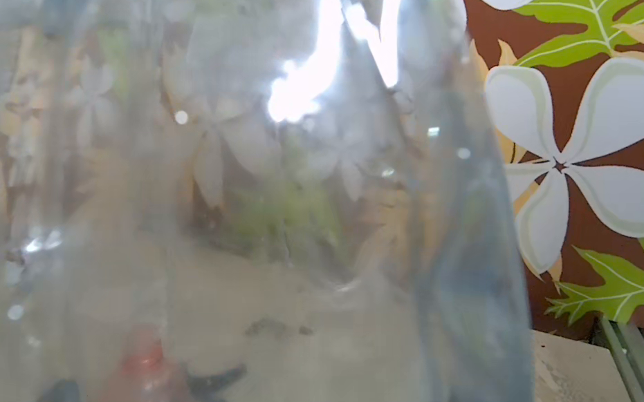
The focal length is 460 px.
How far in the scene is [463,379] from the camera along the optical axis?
0.293 metres

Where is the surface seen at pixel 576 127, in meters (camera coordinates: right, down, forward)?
(0.305, -0.089, 0.609)

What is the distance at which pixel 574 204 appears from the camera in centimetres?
63.8

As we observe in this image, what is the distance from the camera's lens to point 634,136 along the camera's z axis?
1.949 ft

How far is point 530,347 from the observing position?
59.8 centimetres

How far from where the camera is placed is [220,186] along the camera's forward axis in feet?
0.449

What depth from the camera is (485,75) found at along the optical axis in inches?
24.40

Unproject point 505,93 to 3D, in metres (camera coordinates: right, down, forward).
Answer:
(0.229, -0.132, 0.620)

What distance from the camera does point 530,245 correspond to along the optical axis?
2.206 ft

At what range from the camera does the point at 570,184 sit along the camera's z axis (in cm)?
63.2

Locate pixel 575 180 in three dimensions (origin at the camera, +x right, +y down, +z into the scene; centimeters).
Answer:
(31.1, -2.8, 62.8)

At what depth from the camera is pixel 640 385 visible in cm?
56.1
